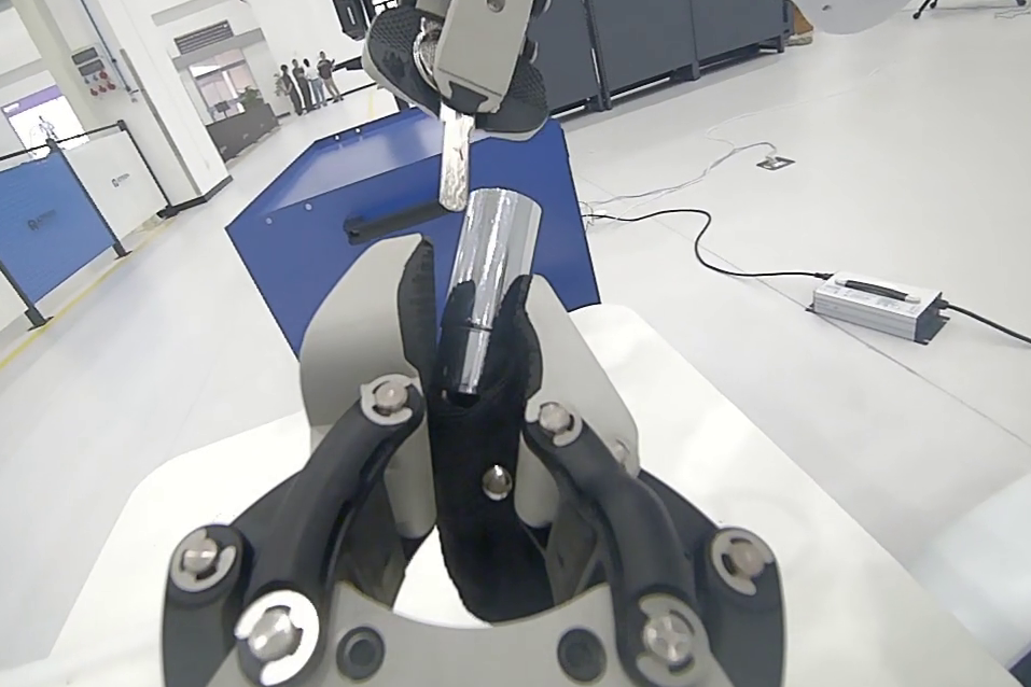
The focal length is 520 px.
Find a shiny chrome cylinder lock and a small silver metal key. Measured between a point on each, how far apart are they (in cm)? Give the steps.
Shiny chrome cylinder lock: at (484, 252), depth: about 12.5 cm
Small silver metal key: at (453, 168), depth: about 14.5 cm
Gap in the image plane: about 2.7 cm
Depth gap = 14.5 - 12.5 = 2.0 cm
Total distance = sqrt(gap in the image plane^2 + depth gap^2) = sqrt(2.7^2 + 2.0^2) = 3.4 cm
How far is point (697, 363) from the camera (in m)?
1.391
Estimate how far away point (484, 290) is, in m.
0.122
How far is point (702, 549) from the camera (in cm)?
7.4
